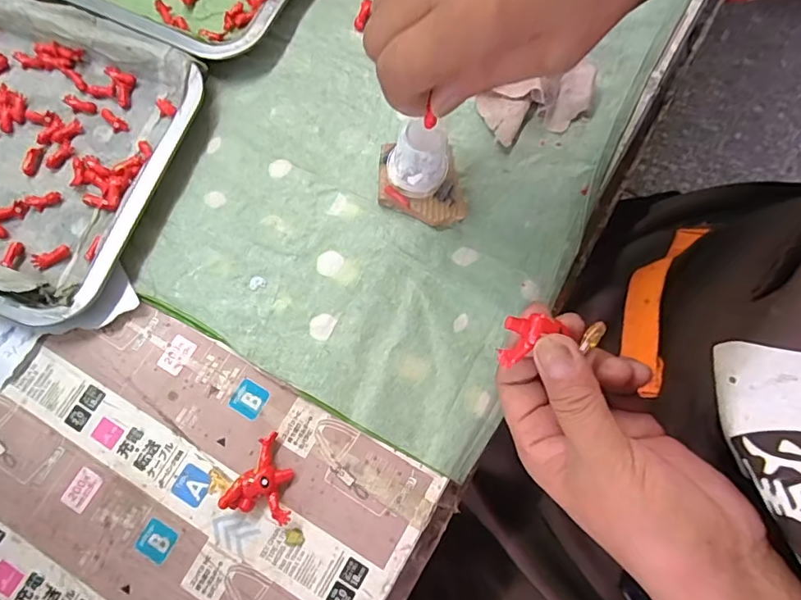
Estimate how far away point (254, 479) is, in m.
0.271
